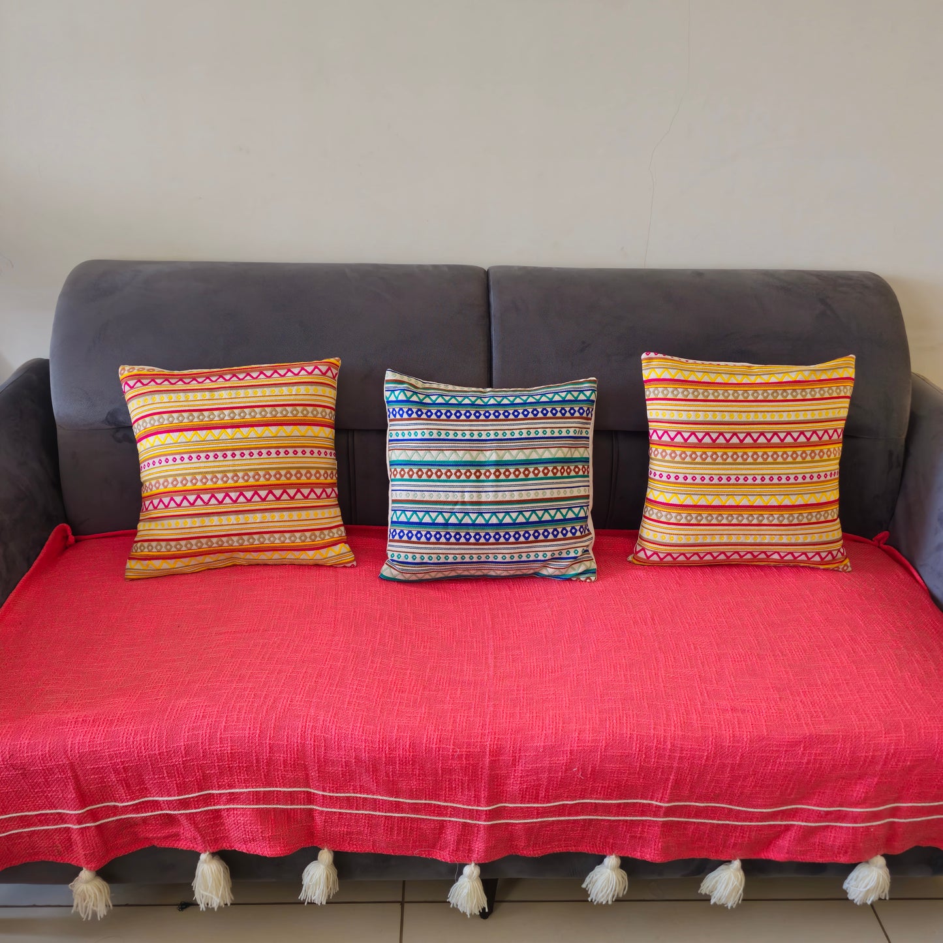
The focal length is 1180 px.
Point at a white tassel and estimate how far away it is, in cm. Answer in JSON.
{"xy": [320, 879], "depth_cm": 189.6}
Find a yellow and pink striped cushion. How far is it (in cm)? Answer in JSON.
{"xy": [235, 468], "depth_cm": 213.9}
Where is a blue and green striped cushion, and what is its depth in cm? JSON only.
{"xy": [489, 480], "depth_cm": 213.6}
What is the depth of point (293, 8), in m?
2.269
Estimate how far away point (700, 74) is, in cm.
234.6
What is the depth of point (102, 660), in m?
1.938
